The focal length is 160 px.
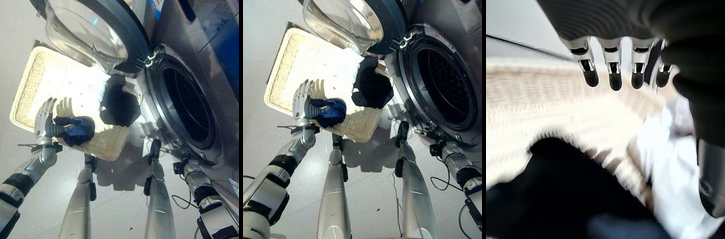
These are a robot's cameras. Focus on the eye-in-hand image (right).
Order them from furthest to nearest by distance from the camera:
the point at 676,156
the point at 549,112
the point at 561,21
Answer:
the point at 549,112 → the point at 676,156 → the point at 561,21

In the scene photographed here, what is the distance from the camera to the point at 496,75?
8.34 inches

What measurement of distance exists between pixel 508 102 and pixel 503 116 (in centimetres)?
2.4

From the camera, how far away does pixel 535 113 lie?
252mm

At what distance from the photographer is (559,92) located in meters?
0.291

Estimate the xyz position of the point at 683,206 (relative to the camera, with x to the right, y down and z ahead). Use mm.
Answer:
(95, 105, 176)

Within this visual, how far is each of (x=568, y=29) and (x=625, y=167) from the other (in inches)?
7.96

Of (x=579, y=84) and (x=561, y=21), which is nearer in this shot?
(x=561, y=21)

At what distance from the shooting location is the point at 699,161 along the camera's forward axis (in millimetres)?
66

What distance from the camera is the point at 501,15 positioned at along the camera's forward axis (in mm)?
290

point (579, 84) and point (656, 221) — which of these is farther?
point (579, 84)

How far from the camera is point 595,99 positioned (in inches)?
13.31

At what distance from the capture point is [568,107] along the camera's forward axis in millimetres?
290

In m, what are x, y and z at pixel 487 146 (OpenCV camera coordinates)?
(-0.136, 0.031, 0.191)

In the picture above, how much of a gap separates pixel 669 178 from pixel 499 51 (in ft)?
1.168

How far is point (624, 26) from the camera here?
0.069 metres

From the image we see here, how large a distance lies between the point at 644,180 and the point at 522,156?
170 mm

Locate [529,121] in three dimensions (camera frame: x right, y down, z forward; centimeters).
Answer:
(-10.9, 0.4, 23.7)

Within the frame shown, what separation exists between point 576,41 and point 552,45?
0.313m

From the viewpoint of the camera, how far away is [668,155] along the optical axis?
8.71 inches

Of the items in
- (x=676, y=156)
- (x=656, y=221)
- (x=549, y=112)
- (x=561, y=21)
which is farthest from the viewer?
(x=549, y=112)

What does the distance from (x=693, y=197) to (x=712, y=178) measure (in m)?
0.146

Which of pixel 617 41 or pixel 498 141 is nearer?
pixel 617 41
